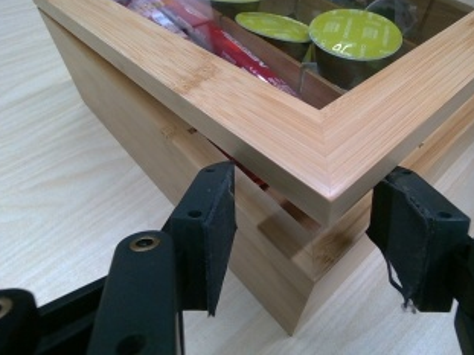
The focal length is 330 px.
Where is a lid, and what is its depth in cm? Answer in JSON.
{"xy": [354, 34], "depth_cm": 18.5}
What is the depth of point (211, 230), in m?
0.073
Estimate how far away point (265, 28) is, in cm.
19.4
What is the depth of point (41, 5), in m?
0.181
